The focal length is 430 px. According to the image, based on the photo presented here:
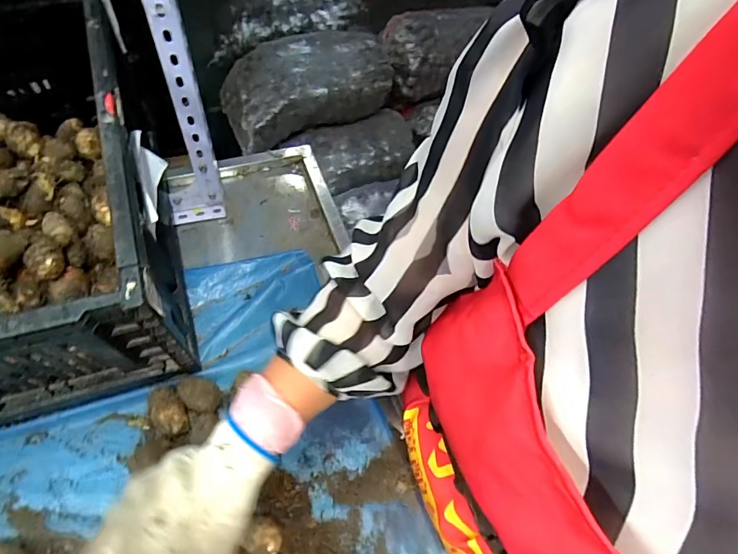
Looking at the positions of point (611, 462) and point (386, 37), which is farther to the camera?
point (386, 37)

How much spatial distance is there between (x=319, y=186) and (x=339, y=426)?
0.350 m

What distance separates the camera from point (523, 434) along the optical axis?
0.207 meters

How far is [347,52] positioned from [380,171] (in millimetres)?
372

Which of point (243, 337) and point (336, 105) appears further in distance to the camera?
point (336, 105)

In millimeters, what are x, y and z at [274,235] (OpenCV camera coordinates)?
(-139, -60, 611)

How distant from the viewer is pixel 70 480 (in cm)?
41.0

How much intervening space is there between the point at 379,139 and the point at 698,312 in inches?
52.90

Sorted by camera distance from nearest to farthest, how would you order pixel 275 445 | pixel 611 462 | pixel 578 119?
pixel 578 119, pixel 611 462, pixel 275 445

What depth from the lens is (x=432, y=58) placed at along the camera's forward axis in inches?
55.33

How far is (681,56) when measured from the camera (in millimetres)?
151

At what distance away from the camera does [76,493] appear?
40.5 centimetres

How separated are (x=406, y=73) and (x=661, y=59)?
4.545ft

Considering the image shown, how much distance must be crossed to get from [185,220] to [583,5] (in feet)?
1.811

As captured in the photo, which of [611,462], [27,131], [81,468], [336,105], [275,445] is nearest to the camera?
[611,462]

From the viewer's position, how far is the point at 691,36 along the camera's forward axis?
14.9cm

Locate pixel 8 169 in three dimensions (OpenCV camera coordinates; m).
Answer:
(-0.394, -0.118, 0.430)

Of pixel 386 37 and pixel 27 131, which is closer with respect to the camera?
pixel 27 131

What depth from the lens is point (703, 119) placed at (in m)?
0.153

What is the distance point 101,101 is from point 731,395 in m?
0.455

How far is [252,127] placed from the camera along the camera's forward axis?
128.2 centimetres

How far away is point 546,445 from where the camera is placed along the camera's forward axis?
0.645ft

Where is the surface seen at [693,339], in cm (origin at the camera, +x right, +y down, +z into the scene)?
(11.9, 2.3, 17.5)
